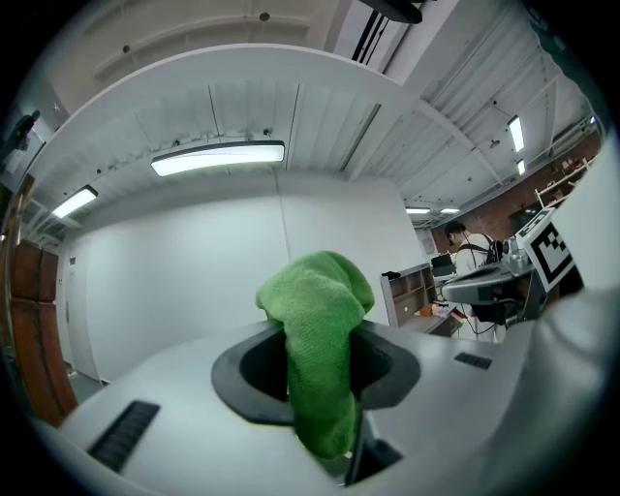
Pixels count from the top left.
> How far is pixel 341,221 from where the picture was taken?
1.578 metres.
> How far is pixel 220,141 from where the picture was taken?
1.077 metres.
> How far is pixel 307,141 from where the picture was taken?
1.363 metres.
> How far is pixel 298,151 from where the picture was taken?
1.463 metres.
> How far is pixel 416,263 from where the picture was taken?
1.699 metres.
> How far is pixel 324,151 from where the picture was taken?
1.526 metres.
